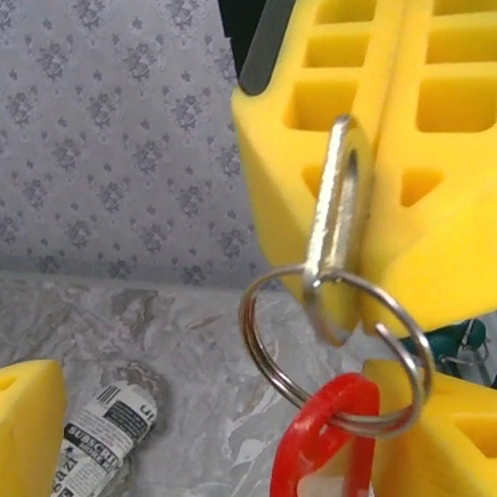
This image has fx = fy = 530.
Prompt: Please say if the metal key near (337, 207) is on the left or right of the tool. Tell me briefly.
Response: The metal key near (337, 207) lies to the gripper's right.

